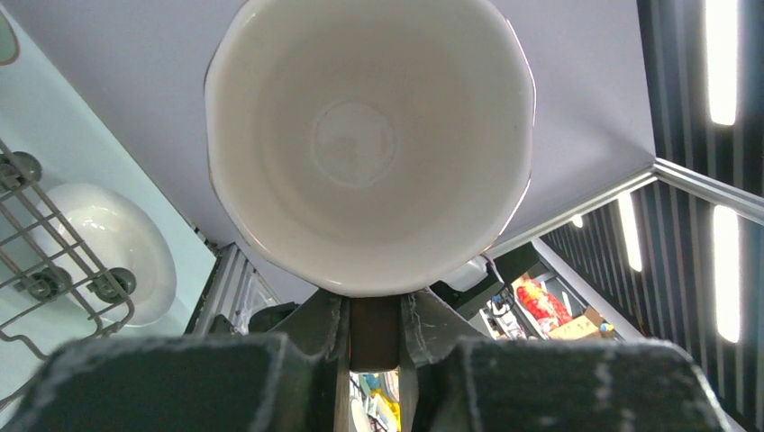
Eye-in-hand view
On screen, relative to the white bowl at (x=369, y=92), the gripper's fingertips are lower.
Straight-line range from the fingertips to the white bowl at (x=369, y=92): 0.065 m.
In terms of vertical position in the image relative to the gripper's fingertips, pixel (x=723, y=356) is further down.
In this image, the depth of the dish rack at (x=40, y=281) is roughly 0.340 m.
